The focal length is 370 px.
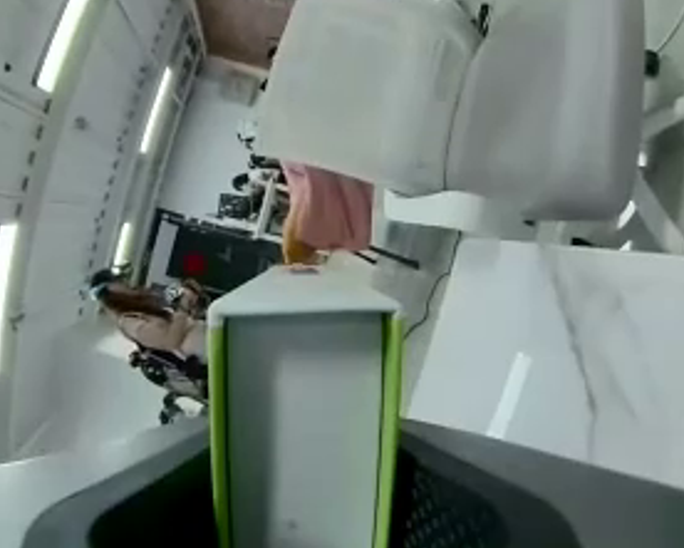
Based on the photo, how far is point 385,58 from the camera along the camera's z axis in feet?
2.411

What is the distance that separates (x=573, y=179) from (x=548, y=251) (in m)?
0.121

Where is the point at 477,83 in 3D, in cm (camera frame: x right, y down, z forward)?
(32.5, -43.9, 79.5)

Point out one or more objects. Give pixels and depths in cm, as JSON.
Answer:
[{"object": "book", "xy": [298, 507], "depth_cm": 7.9}]

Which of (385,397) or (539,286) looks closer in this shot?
(385,397)

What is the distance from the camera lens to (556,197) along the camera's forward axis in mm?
510

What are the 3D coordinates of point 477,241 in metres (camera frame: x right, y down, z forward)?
(0.228, -0.051, 0.619)

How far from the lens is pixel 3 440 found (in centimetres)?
285.6

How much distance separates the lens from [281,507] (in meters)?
0.078

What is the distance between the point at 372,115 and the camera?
74.9 centimetres

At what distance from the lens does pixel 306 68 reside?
763mm

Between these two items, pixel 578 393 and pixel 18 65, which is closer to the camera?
pixel 578 393

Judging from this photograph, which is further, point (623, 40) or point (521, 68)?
point (521, 68)

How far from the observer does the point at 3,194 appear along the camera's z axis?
91.48 inches

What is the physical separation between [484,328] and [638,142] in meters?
0.341

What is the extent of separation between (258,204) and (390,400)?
352.0 cm

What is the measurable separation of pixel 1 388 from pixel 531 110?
4556 millimetres

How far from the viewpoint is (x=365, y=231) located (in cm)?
175.8
